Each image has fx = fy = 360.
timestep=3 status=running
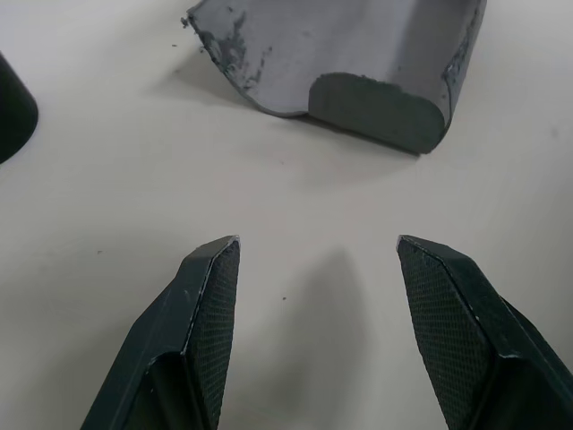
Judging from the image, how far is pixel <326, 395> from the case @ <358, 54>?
0.158 metres
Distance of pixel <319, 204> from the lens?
0.141 metres
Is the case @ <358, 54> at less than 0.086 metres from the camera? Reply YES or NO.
NO
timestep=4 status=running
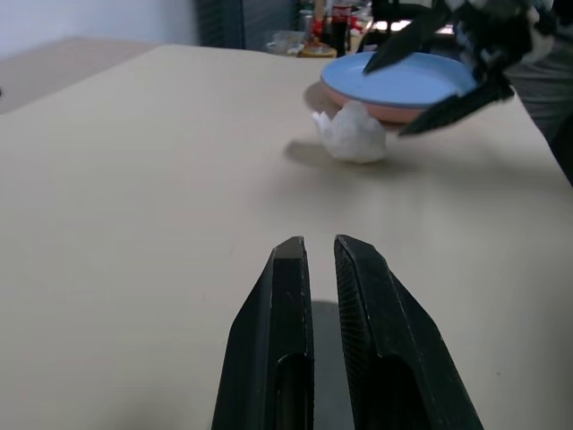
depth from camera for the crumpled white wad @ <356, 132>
0.294 metres
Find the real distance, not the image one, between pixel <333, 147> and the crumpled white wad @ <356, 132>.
0.023 metres
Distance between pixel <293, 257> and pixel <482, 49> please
0.272 metres
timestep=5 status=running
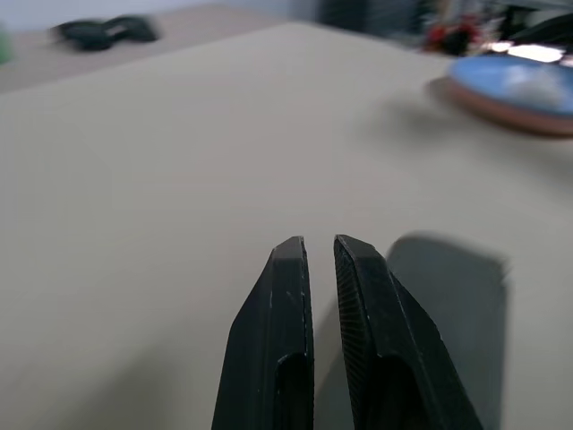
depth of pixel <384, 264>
0.078 metres
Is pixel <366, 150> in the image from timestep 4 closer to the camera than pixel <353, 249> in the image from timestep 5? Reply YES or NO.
NO
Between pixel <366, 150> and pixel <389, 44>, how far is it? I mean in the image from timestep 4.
0.087 metres
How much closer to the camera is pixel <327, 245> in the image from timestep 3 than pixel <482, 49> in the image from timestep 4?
0.134 metres
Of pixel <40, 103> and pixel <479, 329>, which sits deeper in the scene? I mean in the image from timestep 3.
pixel <40, 103>
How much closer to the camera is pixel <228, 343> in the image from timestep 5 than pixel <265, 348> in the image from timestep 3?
0.046 metres
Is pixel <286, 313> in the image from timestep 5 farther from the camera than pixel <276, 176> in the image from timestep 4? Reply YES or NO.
NO
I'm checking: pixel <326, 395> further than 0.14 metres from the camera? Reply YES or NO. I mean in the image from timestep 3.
NO
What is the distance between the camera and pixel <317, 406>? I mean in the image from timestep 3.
0.101 metres
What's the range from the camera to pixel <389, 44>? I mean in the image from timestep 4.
0.286 metres
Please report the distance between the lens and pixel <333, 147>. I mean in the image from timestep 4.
0.303 metres
